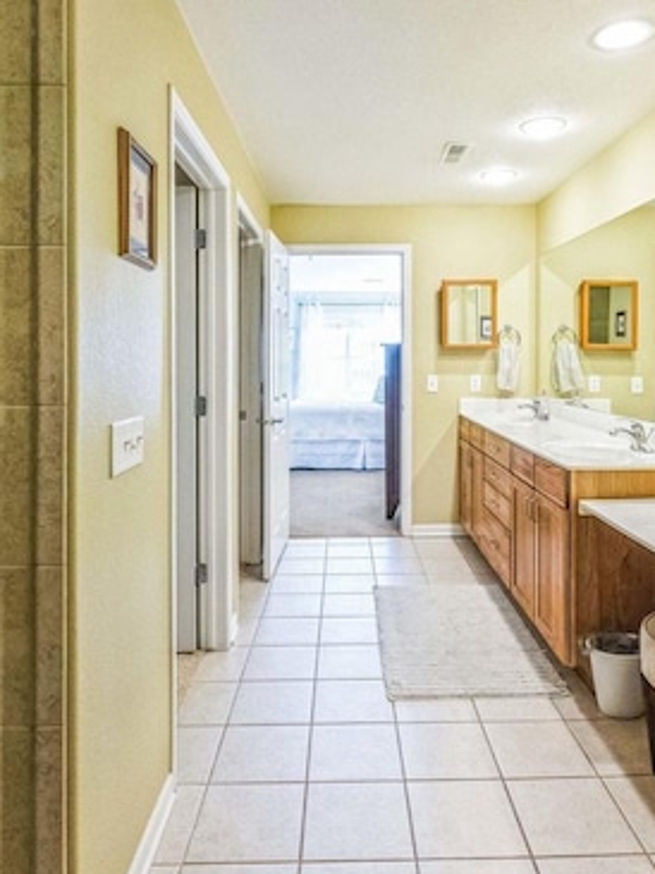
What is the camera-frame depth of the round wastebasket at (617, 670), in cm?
228.1
